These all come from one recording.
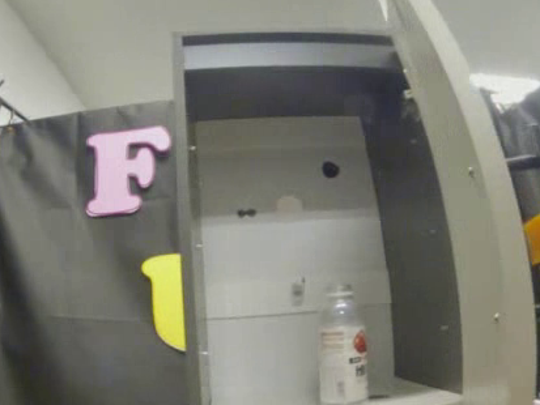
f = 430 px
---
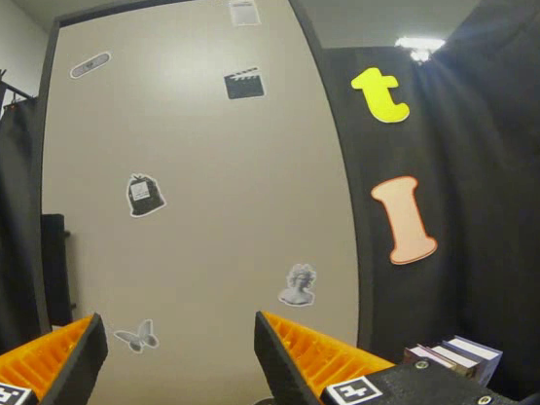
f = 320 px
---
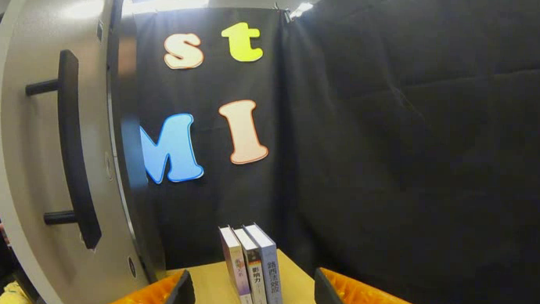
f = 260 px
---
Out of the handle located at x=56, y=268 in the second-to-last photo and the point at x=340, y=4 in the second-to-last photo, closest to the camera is the handle located at x=56, y=268 in the second-to-last photo.
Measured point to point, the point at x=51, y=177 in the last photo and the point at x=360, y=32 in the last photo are 1027 mm apart.
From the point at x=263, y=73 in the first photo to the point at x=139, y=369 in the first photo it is 881 mm.
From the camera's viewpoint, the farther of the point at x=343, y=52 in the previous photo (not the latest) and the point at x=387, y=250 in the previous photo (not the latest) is the point at x=343, y=52 in the previous photo (not the latest).
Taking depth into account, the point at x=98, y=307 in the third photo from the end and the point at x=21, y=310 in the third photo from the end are 238 mm apart.
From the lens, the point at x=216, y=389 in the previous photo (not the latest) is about 304 mm away.
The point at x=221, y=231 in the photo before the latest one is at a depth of 328 mm.
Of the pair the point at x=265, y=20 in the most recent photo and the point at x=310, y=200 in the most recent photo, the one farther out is the point at x=265, y=20 in the most recent photo.
